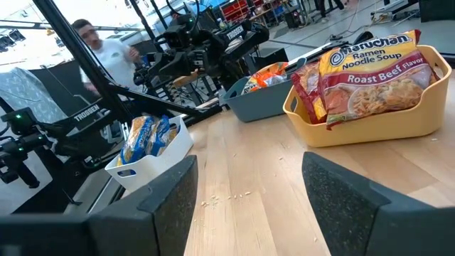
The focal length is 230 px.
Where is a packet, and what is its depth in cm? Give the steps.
Position in the image: (377, 73)
Endpoints: (365, 41), (384, 111)
Apparent size = √((384 − 365)² + (111 − 41)²) = 73 px
True size ≈ 10.0 cm
Distance = focal length × true size / apparent size = 230 × 10.0 / 73 = 31.5 cm
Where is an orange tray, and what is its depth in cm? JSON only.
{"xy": [414, 121], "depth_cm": 27.9}
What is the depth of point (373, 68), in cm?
29.8
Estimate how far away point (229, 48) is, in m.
0.711
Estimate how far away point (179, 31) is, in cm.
57.2
